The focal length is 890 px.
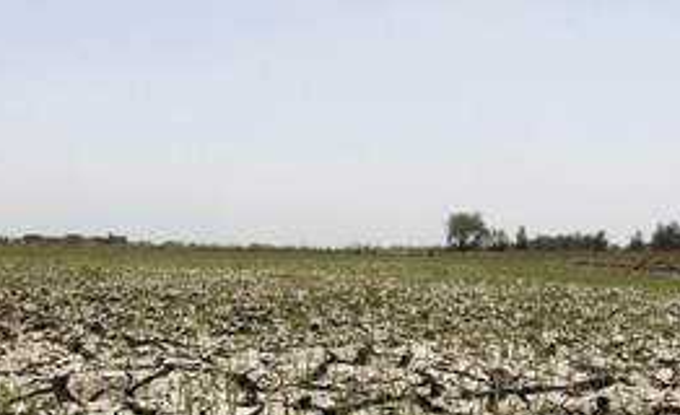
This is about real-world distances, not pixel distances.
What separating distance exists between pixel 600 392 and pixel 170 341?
2.21m

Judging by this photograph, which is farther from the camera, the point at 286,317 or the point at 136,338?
the point at 286,317

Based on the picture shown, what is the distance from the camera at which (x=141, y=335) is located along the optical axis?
4632mm

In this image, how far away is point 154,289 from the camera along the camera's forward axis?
8279 millimetres

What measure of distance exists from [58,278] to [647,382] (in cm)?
734

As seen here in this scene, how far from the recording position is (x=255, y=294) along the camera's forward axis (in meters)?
7.81

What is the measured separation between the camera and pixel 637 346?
441cm

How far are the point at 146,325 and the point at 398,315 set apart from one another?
5.94 ft

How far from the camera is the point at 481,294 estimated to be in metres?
8.64

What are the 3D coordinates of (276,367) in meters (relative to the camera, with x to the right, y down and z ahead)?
(-0.27, 0.68, 3.72)

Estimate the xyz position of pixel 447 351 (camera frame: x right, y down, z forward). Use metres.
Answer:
(0.52, 0.70, 4.24)

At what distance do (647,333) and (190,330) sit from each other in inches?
102

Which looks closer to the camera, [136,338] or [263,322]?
[136,338]

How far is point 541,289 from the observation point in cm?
986

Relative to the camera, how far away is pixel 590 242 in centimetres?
4782

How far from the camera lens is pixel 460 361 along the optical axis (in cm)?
391

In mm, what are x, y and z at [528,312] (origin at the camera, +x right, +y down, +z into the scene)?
(1399, 789, 6490)

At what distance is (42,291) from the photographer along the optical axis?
747 centimetres

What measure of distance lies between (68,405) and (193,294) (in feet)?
15.7

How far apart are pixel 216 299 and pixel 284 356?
3.16m
